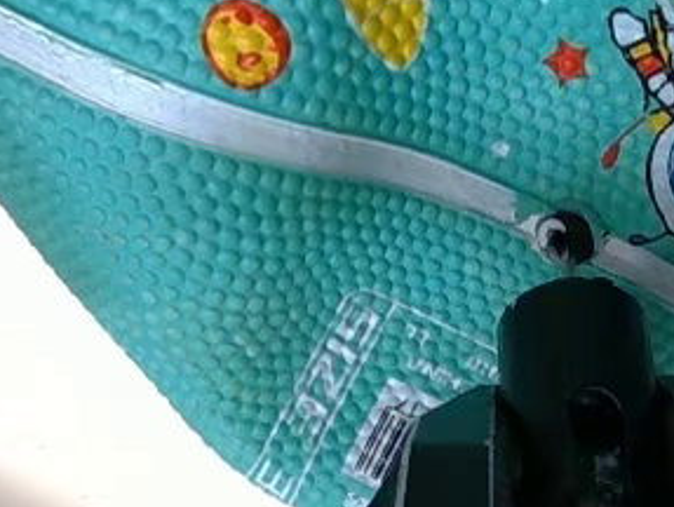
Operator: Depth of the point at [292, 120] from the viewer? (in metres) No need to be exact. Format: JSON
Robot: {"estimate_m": 0.11}
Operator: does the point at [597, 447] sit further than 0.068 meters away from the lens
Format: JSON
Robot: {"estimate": true}
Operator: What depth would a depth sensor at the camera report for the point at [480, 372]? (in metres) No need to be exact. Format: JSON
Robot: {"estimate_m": 0.12}
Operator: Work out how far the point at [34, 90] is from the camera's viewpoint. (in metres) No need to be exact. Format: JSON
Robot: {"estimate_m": 0.11}
